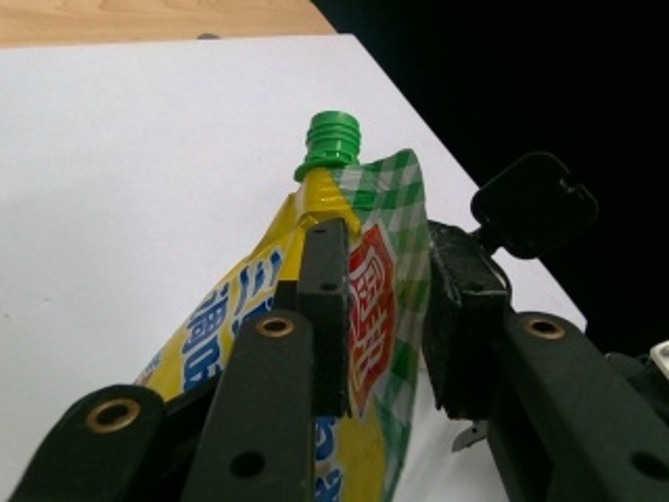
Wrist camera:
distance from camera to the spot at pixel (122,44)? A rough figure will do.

348 mm.

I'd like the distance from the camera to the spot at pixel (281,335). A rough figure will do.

71 mm.

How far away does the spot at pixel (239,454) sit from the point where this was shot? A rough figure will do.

51 mm.

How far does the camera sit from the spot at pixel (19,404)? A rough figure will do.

200 mm.

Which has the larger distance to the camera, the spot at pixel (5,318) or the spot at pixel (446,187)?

The spot at pixel (446,187).

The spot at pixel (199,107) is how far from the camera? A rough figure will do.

365 mm.

